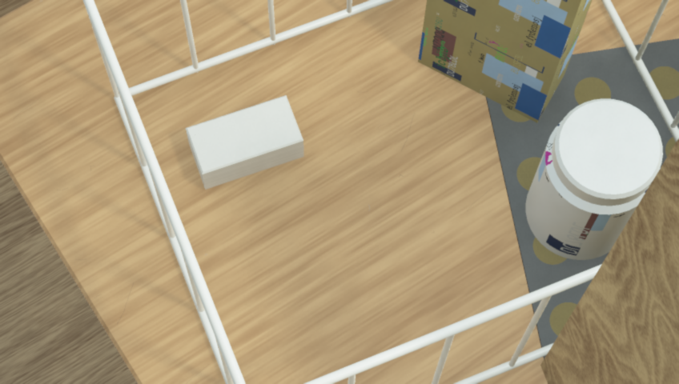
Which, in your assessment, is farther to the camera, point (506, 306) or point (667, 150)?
point (667, 150)

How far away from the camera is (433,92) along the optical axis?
925mm

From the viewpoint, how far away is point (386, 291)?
880mm

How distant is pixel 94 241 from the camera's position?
2.917ft

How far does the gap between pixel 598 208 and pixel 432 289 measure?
0.419 feet

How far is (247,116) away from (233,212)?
0.060 metres

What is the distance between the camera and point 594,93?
0.923 meters

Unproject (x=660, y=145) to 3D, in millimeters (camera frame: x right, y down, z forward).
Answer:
(173, -25, 794)

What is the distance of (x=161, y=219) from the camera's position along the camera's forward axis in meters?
0.894

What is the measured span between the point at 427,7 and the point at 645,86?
162 mm

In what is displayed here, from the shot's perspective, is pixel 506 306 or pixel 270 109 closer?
pixel 506 306

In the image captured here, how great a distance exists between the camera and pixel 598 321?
2.329 feet

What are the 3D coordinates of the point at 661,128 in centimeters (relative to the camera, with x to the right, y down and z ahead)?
(20.1, -4.0, 91.6)

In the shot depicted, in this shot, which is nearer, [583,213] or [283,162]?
[583,213]

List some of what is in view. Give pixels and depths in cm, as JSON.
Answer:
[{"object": "block", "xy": [245, 142], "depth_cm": 87.9}]

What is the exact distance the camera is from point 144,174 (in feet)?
2.941

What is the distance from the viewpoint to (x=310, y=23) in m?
0.931

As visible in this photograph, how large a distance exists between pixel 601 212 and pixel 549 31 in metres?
0.103
